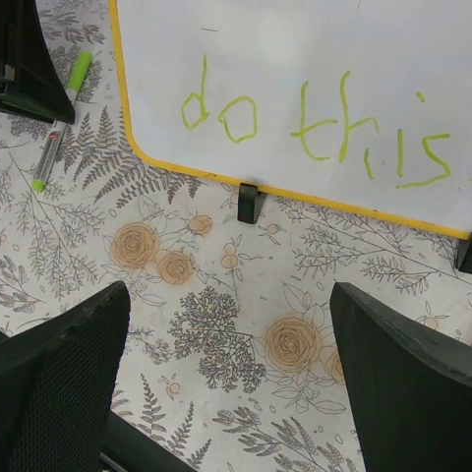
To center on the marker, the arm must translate left.
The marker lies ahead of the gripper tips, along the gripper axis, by 305 mm.
